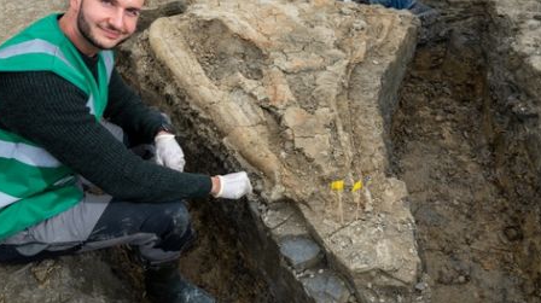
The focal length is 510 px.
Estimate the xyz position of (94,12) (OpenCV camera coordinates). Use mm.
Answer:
(-659, -522, 1922)

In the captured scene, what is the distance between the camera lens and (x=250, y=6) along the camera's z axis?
3764mm

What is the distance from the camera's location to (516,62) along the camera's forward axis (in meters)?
3.62

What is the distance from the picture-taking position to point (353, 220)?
2323 mm

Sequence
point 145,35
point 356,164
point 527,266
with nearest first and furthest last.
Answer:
1. point 356,164
2. point 527,266
3. point 145,35

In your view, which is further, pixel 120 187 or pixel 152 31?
pixel 152 31

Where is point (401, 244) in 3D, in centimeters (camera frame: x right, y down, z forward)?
(58, 41, 224)

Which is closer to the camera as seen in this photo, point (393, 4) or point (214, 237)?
point (214, 237)

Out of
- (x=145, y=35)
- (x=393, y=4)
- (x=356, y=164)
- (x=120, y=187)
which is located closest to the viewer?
(x=120, y=187)

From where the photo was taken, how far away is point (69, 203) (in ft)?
7.12

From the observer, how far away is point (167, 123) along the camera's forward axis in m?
2.71

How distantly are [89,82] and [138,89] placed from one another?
61.0 inches

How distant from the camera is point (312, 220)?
7.66 feet

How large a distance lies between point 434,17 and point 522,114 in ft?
4.44

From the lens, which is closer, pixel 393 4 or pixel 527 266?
pixel 527 266

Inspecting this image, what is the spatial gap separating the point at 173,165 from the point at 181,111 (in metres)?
0.62

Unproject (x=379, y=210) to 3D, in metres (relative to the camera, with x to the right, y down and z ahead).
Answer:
(0.51, 0.28, 2.37)

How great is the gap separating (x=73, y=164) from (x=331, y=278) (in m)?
1.17

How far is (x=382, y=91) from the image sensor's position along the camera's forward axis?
10.5ft

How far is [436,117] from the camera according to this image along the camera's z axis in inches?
165

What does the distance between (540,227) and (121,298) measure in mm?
2409

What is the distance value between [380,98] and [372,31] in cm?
70

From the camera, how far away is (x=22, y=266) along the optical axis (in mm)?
2312
